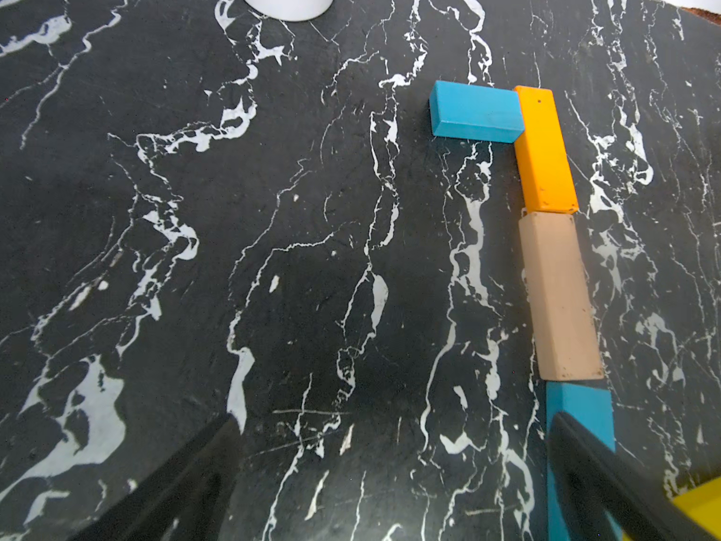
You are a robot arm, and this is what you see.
Q1. What's the sideways correction so the jaws line up with the yellow block at pixel (547, 185)? (in cm) A rough figure will do. Leave out the unit. Use signs: + is left.
A1. -10

Q2. In image terms, is the tan block at pixel (554, 266) left of the end effector? Yes or no?
A2. No.

Q3. how far in front of the tool tip is the tan block at pixel (554, 266), along the approach
(in cm) A rough figure will do. Leave out the unit.
A3. 10

